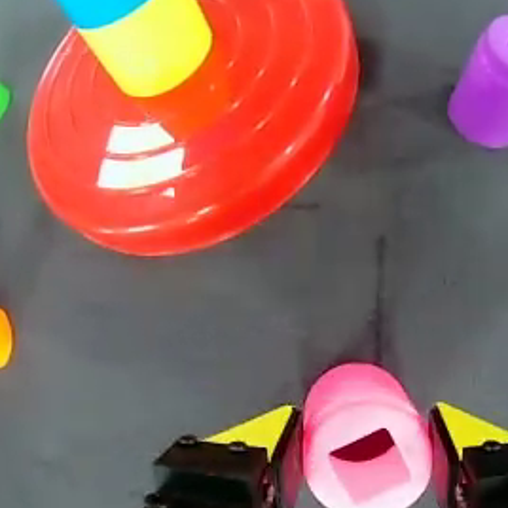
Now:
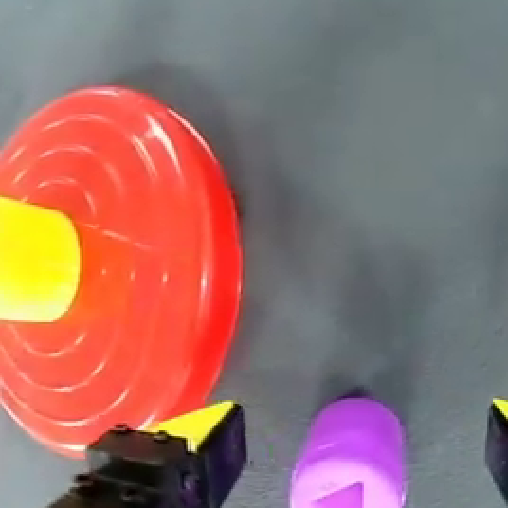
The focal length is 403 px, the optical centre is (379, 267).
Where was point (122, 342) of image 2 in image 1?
[279, 52]
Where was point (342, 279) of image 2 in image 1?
[430, 17]
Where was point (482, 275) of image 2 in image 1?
out of view
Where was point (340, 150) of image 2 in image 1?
out of view
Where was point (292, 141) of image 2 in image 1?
out of view
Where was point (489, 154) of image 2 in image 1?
out of view
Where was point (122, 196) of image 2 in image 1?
out of view
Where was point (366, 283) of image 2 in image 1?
[447, 17]
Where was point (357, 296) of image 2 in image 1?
[445, 24]
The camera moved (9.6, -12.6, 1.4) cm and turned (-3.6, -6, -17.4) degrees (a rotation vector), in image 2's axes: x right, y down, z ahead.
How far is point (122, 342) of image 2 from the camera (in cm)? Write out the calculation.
In image 1: (279, 52)
Lens distortion: too large to triangulate
Depth by eye: about 12.1 cm
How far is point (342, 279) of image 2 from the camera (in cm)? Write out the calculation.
In image 1: (430, 17)
Lens distortion: too large to triangulate
Depth by eye: about 14.8 cm
